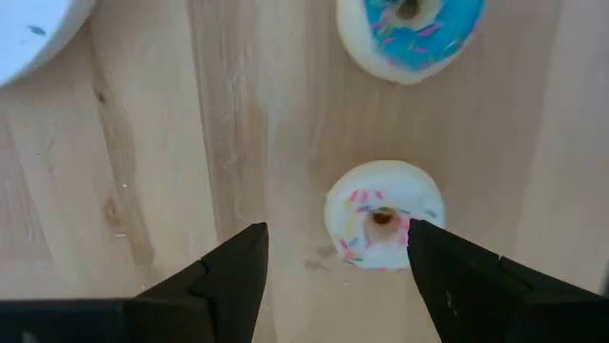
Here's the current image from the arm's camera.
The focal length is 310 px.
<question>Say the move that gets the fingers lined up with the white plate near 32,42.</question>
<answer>12.3 cm left, 6.4 cm up</answer>
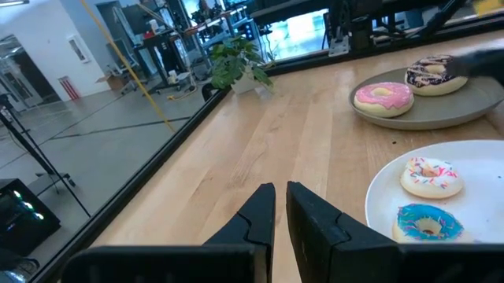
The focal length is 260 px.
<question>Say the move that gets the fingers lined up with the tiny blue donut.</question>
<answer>13.4 cm right, 8.2 cm down</answer>
